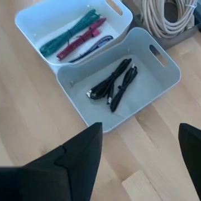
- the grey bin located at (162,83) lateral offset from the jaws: Right 6.9 centimeters.
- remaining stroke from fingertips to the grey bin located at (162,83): 28.9 centimeters.
